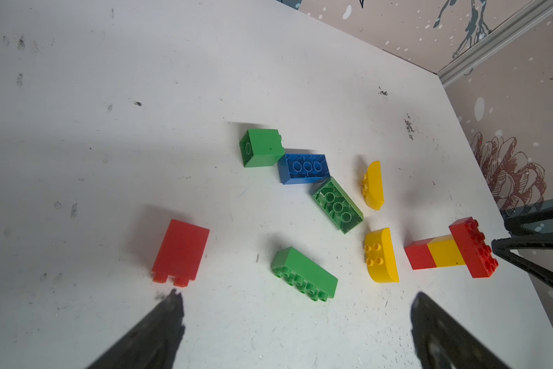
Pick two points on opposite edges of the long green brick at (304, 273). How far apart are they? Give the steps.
Actual size ≈ 2.9 cm
Opposite edges: (296, 287), (313, 262)
Size in the image = √((313 − 296)² + (287 − 262)²) = 30 px
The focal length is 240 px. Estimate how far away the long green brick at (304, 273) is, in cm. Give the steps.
Depth = focal length × actual size ÷ size in the image = 240 × 2.9 ÷ 30 = 23.2 cm
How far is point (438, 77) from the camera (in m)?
0.745
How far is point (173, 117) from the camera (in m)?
0.254
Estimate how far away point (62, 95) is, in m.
0.209
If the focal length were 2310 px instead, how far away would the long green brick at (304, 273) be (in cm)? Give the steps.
Depth = focal length × actual size ÷ size in the image = 2310 × 2.9 ÷ 30 = 223.3 cm
